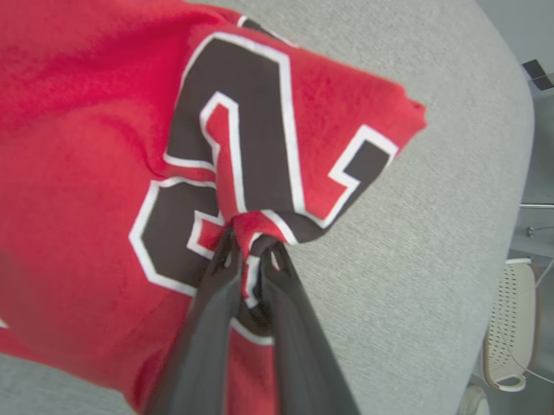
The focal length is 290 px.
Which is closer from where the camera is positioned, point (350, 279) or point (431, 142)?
point (350, 279)

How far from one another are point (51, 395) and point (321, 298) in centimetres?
15.5

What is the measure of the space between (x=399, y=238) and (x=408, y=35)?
15.5cm

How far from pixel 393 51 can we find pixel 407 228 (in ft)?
0.43

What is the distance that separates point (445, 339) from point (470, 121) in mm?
187

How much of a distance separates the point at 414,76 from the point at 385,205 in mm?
103

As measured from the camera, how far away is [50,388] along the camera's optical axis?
12.1cm

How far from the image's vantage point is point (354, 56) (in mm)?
197

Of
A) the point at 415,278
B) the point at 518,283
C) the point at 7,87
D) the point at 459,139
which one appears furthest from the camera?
the point at 518,283

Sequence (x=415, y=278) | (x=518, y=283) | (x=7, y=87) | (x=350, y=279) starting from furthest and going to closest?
(x=518, y=283) → (x=415, y=278) → (x=350, y=279) → (x=7, y=87)

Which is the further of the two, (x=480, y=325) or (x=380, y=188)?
(x=480, y=325)

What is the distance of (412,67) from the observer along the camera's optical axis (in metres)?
0.23

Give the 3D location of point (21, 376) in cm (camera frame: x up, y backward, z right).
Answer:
(-8.0, -11.5, -12.0)

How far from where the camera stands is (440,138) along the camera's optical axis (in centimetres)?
24.1

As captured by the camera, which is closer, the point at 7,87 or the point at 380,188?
the point at 7,87

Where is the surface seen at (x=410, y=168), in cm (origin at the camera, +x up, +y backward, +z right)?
(2.9, -22.2, 9.7)

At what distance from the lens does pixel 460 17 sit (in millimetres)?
274

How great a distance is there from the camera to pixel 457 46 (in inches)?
10.34

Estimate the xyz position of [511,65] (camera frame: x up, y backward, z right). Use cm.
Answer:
(15.2, -32.5, 24.9)

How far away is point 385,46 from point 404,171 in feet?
0.30

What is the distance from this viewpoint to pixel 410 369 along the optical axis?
0.751ft

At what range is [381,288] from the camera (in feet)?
0.69

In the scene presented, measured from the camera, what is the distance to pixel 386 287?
21.2cm
